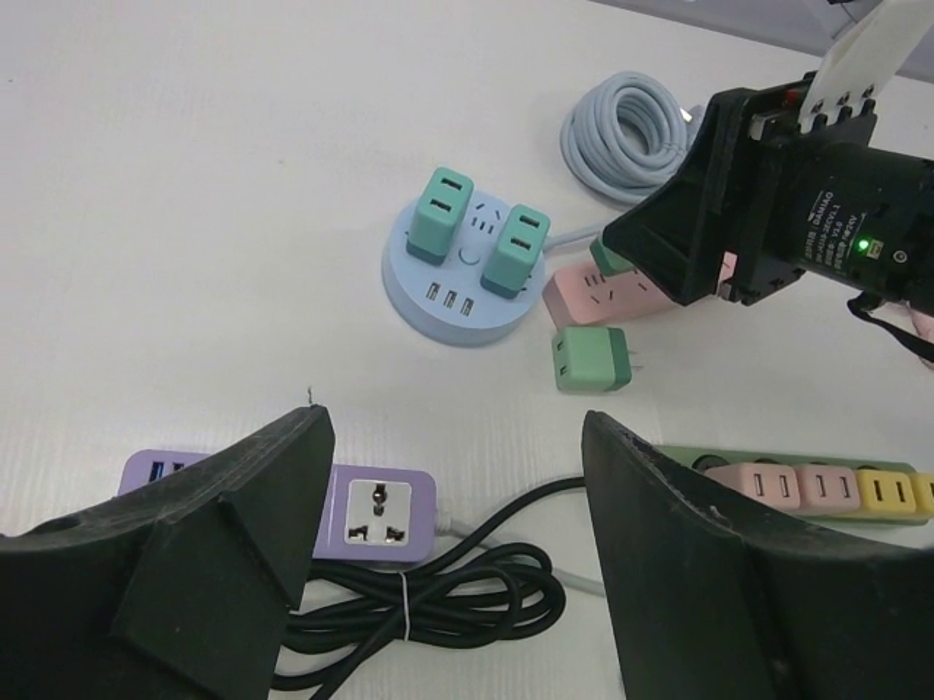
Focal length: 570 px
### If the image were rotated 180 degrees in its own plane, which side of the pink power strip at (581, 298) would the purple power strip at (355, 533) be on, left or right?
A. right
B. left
A

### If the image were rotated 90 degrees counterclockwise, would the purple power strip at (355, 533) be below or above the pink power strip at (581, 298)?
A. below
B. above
A

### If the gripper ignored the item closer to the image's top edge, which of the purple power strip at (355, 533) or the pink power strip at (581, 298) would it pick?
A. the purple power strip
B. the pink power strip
A

